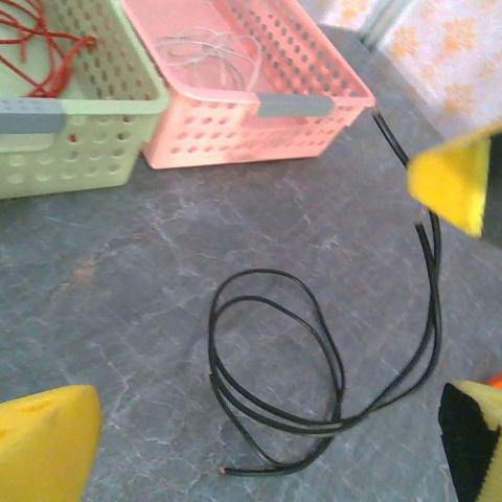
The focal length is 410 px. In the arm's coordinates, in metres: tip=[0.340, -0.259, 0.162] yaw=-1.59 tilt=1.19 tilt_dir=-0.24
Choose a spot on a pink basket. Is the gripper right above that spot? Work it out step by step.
Pink basket: at (261, 119)
Going straight down, the gripper lands at: (127, 498)
Offset right in the picture ≈ 0.037 m
Offset up in the picture ≈ 0.247 m
Picture right, in the arm's axes = (cos(yaw), sin(yaw)) = (cos(-1.59), sin(-1.59)) = (-0.019, -1.000)
Picture up, in the arm's axes = (-sin(yaw), cos(yaw)) = (1.000, -0.019)
Move = offset right * picture right + offset up * picture up = 0.037 * (-0.019, -1.000) + 0.247 * (1.000, -0.019) = (0.246, -0.042) m
Target = tip + move = (0.340, -0.259) + (0.246, -0.042) = (0.586, -0.301) m
Length of the move = sqrt(0.246^2 + (-0.042)^2) = 0.250 m
Lined up (within 0.02 m)? 0.250 >= 0.02, so no
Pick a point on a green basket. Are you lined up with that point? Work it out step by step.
Green basket: at (1, 146)
Going straight down, the gripper lands at: (127, 498)
Offset right in the picture ≈ -0.106 m
Offset up in the picture ≈ 0.144 m
Picture right, in the arm's axes = (cos(yaw), sin(yaw)) = (cos(-1.59), sin(-1.59)) = (-0.019, -1.000)
Picture up, in the arm's axes = (-sin(yaw), cos(yaw)) = (1.000, -0.019)
Move = offset right * picture right + offset up * picture up = -0.106 * (-0.019, -1.000) + 0.144 * (1.000, -0.019) = (0.146, 0.103) m
Target = tip + move = (0.340, -0.259) + (0.146, 0.103) = (0.486, -0.156) m
Length of the move = sqrt(0.146^2 + 0.103^2) = 0.179 m
Lined up (within 0.02 m)? 0.179 >= 0.02, so no
